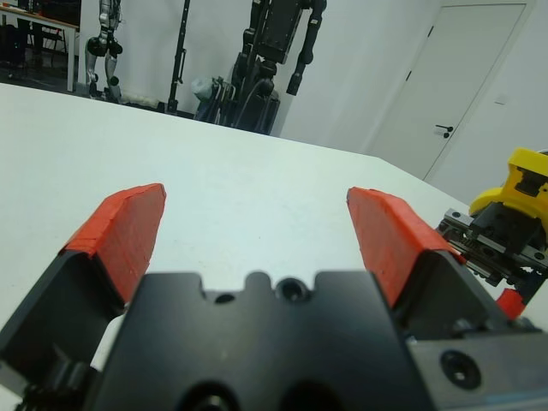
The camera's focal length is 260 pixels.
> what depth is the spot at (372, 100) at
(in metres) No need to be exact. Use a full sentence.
The range from the camera to the spot at (372, 100) is 3.7 metres.
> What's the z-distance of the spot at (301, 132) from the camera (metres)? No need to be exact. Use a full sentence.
The distance between the camera and the spot at (301, 132) comes out to 3.7 metres.
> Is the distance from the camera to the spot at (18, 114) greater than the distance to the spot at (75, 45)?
No.
